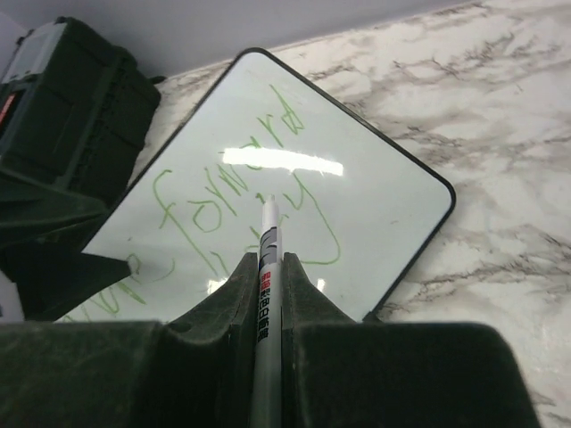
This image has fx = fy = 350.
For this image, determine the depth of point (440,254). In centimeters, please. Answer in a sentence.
The depth of point (440,254) is 38.7 cm.
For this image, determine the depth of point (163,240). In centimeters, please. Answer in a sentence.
The depth of point (163,240) is 38.5 cm.
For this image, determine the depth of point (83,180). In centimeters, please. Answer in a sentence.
The depth of point (83,180) is 58.0 cm.
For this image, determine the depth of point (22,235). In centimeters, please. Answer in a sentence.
The depth of point (22,235) is 20.1 cm.
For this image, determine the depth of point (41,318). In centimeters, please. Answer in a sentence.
The depth of point (41,318) is 25.7 cm.
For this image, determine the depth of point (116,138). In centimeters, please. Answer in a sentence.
The depth of point (116,138) is 64.2 cm.
